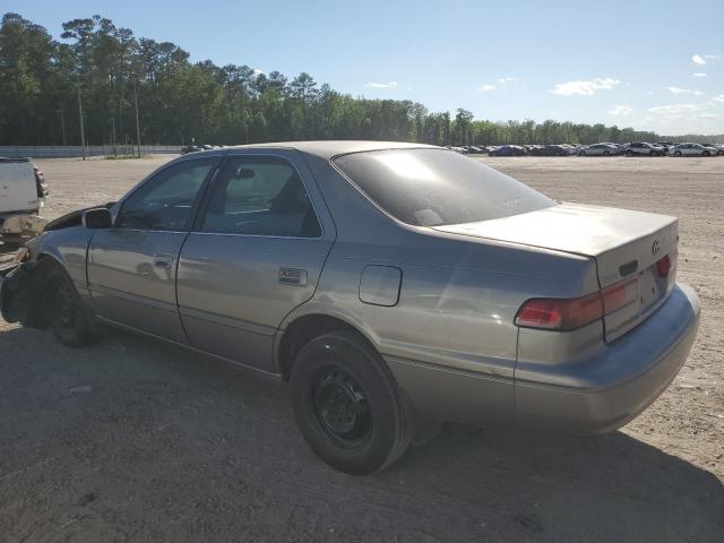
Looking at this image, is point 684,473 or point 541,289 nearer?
point 541,289

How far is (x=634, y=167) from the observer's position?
3616cm

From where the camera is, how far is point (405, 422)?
9.46ft

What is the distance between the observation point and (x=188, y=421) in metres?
3.75

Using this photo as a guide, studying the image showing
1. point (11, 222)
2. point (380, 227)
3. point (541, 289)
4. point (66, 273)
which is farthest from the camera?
point (11, 222)

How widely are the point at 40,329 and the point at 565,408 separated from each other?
15.4ft

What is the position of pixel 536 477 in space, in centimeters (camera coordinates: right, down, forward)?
(90, 106, 309)

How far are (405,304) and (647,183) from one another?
872 inches

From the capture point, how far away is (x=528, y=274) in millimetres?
2471

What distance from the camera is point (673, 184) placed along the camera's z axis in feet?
69.6

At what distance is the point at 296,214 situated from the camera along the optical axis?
133 inches

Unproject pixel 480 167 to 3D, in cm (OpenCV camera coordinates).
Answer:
(78, -69, 399)

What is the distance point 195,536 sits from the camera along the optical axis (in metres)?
2.65

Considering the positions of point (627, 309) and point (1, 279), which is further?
point (1, 279)

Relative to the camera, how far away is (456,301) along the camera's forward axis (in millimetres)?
2594

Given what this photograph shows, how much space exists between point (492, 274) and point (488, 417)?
0.64 m

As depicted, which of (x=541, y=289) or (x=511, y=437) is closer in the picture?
(x=541, y=289)

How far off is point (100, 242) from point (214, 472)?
7.28ft

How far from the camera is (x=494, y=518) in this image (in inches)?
108

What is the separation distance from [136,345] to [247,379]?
129 centimetres

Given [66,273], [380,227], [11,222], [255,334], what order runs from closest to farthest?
1. [380,227]
2. [255,334]
3. [66,273]
4. [11,222]

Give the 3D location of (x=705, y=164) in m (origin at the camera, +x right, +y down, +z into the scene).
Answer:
(22.74, -7.08, 39.91)

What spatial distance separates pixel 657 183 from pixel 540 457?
21.4 metres
